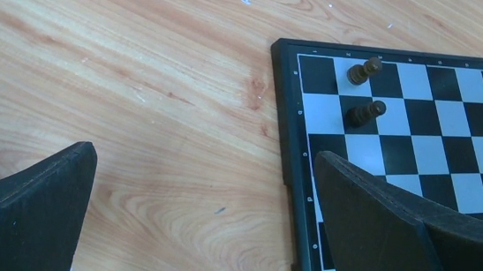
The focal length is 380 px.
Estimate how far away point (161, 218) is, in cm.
25.3
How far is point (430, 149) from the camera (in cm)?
30.9
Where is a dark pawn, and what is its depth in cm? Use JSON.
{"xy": [361, 71], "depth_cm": 29.7}
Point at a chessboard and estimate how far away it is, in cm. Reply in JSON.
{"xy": [433, 145], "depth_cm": 31.0}
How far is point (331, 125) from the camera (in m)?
0.288
